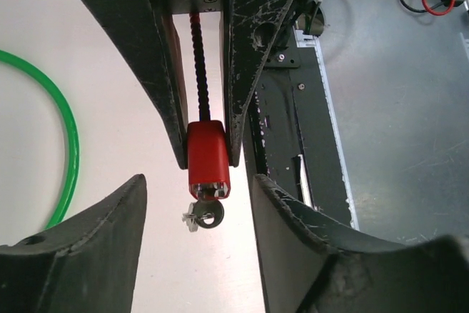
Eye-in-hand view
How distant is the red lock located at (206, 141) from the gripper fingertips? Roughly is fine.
2 cm.

